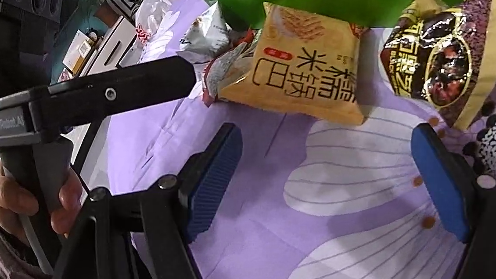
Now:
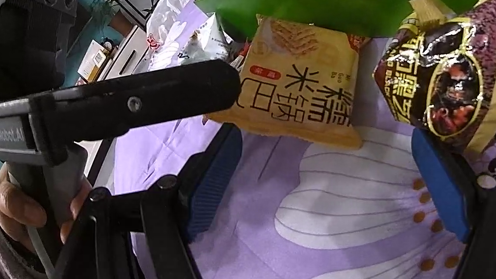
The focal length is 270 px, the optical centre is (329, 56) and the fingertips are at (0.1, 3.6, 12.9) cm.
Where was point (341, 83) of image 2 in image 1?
[346, 64]
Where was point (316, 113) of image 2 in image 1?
[325, 89]
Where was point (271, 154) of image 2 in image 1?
[276, 132]
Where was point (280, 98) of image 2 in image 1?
[293, 76]
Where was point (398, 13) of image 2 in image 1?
[396, 5]
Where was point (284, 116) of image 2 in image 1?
[296, 92]
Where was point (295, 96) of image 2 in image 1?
[306, 75]
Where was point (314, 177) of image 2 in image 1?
[320, 151]
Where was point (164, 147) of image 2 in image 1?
[163, 132]
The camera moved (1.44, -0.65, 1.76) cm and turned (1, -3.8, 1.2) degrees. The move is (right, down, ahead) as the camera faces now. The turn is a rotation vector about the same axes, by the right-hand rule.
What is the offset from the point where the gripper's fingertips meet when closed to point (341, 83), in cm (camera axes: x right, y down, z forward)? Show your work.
Same point in image 1: (346, 64)
Lens distortion: small
Without the rotation = (346, 64) rotated by (-1, 3.8, -1.2) degrees = (364, 68)
Parallax in x = 364 - 341 = 23 px
Pixels from centre = 364 - 329 = 35 px
Depth = (focal length * move right - pixels from centre * move ahead) / parallax = (270 * 1.44 - 35 * 1.76) / 23 = (388.8 - 61.6) / 23 = 327.2 / 23 = 14.2 cm
Right of the camera = (x - centre x) * depth / focal length = (341 - 329) * 14.2 / 270 = 0.6 cm
Down from the camera = (y - centre y) * depth / focal length = (83 - 56) * 14.2 / 270 = 1.4 cm
Offset = (right, down, depth) - fingertips = (0.6, 1.4, 14.2) - (0.1, 3.6, 12.9) = (0.5, -2.2, 1.3) cm
If I closed now, would that point be between the fingertips? no
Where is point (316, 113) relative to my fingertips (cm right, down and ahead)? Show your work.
Same point in image 1: (325, 89)
Lens distortion: small
Without the rotation = (325, 89) rotated by (-1, 3.8, -1.2) degrees = (344, 94)
Parallax in x = 344 - 316 = 28 px
Pixels from centre = 344 - 329 = 15 px
Depth = (focal length * move right - pixels from centre * move ahead) / parallax = (270 * 1.44 - 15 * 1.76) / 28 = (388.8 - 26.4) / 28 = 362.4 / 28 = 12.9 cm
Right of the camera = (x - centre x) * depth / focal length = (316 - 329) * 12.9 / 270 = -0.6 cm
Down from the camera = (y - centre y) * depth / focal length = (113 - 56) * 12.9 / 270 = 2.7 cm
Offset = (right, down, depth) - fingertips = (-0.6, 2.7, 12.9) - (0.1, 3.6, 12.9) = (-0.7, -0.9, 0.0) cm
If I closed now, would that point be between the fingertips? yes
